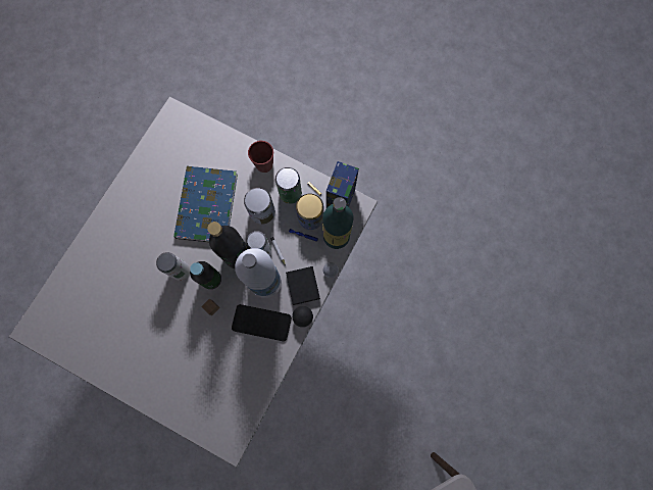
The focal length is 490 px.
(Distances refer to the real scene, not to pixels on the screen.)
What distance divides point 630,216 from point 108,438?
262.2cm

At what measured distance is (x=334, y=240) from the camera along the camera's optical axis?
4.274 ft

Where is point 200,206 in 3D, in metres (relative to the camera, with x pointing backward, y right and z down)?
(-1.402, -0.357, -0.108)

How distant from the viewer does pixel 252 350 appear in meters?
1.336

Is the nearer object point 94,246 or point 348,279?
point 94,246

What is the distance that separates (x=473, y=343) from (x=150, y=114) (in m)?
1.928

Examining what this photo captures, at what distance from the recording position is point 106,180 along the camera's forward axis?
2421 millimetres

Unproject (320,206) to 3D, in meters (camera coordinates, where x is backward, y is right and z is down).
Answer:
(-1.313, -0.016, -0.102)

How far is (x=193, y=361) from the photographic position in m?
1.329

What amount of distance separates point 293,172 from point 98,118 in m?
1.637

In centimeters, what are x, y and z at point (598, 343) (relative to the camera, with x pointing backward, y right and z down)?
(-225.2, 124.7, 45.2)

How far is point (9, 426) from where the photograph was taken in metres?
2.165

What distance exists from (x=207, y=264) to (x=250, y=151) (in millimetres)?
346

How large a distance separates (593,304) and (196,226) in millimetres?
1875

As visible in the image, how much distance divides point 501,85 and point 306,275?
1.777 metres

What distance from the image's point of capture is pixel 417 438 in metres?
2.157

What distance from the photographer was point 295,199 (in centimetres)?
140.1

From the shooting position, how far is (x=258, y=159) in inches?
57.31

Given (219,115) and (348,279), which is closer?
(348,279)

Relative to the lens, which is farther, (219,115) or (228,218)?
(219,115)

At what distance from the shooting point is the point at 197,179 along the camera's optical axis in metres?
1.421
